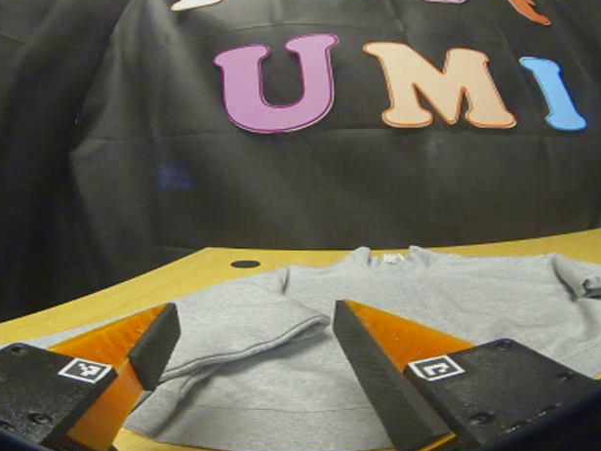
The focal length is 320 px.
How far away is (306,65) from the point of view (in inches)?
27.88

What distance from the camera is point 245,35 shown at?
0.697 m

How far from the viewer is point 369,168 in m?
0.727

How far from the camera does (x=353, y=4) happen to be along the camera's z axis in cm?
67.8

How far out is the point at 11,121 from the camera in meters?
0.426

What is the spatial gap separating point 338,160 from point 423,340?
684mm

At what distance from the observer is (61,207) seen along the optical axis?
644 mm

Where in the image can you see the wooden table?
[162,286]

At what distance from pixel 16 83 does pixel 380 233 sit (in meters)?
0.972

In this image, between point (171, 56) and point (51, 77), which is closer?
point (51, 77)

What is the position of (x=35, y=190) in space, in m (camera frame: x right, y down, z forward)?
(-0.635, -0.076, 0.546)

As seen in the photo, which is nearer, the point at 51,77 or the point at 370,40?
the point at 51,77

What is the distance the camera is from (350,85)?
2.326 ft

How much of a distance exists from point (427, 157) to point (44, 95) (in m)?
0.967

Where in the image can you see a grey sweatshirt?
(445, 301)

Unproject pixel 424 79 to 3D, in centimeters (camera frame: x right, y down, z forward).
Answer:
(32.6, -39.9, 65.6)

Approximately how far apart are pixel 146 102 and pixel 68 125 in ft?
0.780

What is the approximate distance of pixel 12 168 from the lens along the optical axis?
0.461 metres
